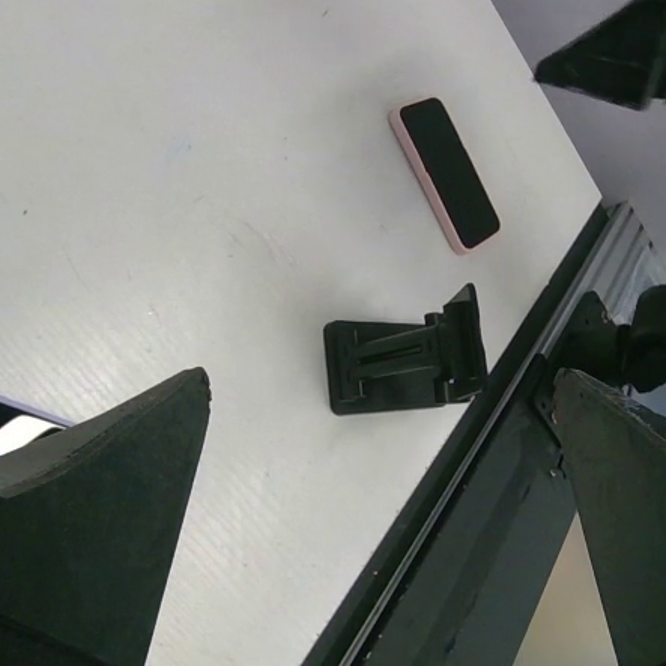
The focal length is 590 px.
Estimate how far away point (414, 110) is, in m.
0.548
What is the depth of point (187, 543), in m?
0.340
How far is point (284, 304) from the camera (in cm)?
42.1
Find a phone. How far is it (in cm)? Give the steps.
Pixel: (424, 131)
Edge pixels: (412, 105), (480, 242)
Size in pixels = √((480 − 412)² + (242 − 105)²) = 153 px
True size ≈ 14.3 cm
Depth = focal length × true size / size in pixels = 590 × 14.3 / 153 = 55.1 cm
